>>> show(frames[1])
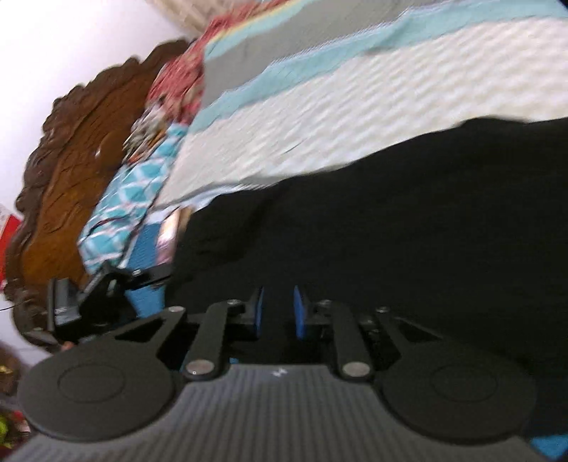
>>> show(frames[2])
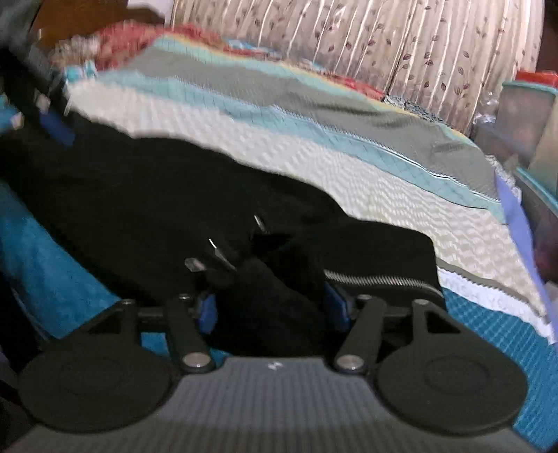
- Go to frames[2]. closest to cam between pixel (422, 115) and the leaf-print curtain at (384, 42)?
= pixel (422, 115)
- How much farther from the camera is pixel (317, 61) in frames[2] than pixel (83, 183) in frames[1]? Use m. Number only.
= 0.336
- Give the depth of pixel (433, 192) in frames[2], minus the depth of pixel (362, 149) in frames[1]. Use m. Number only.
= 0.214
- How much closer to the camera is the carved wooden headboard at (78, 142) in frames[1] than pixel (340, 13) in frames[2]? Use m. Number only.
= 0.144
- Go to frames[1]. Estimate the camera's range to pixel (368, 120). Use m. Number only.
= 0.319
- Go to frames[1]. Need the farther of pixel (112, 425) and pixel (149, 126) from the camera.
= pixel (149, 126)
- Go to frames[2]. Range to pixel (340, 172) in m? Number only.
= 0.485
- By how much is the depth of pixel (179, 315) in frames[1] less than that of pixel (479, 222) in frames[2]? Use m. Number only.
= 0.372
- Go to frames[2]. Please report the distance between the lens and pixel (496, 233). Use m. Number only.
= 0.426
